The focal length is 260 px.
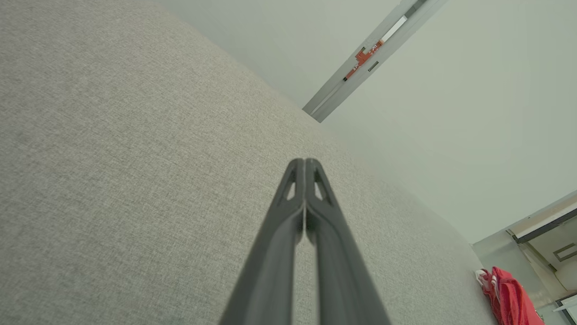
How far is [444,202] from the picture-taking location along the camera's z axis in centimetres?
101.7

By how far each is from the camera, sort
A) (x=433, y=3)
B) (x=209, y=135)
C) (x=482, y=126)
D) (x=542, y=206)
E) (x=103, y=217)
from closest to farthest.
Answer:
(x=103, y=217)
(x=209, y=135)
(x=433, y=3)
(x=482, y=126)
(x=542, y=206)

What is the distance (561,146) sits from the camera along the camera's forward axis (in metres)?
0.824

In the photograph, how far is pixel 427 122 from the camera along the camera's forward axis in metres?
0.811

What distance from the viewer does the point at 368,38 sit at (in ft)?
2.234

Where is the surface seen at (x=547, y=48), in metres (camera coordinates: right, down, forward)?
(0.712, -0.315, 0.648)

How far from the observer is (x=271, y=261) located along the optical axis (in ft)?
0.208

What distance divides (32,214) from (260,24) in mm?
675

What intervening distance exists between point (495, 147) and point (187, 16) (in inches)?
41.51

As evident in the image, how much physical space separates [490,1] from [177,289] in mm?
868

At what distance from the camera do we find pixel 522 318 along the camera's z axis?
433 mm

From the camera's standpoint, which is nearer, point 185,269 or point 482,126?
point 185,269

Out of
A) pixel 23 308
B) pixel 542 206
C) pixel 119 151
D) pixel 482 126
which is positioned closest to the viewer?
pixel 23 308

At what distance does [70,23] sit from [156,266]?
0.258m

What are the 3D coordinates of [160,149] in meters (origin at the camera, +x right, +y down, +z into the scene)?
(-0.111, -0.011, 0.226)

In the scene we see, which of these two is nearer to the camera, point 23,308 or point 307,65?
point 23,308

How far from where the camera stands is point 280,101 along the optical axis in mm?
441

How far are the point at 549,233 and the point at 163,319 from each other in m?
4.725

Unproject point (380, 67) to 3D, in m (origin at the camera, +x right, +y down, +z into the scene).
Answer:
(0.263, -0.273, 0.720)

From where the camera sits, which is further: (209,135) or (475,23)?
(475,23)

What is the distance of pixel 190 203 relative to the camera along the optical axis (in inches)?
8.45

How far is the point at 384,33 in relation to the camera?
2.198 ft

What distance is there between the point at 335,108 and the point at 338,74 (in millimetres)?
108
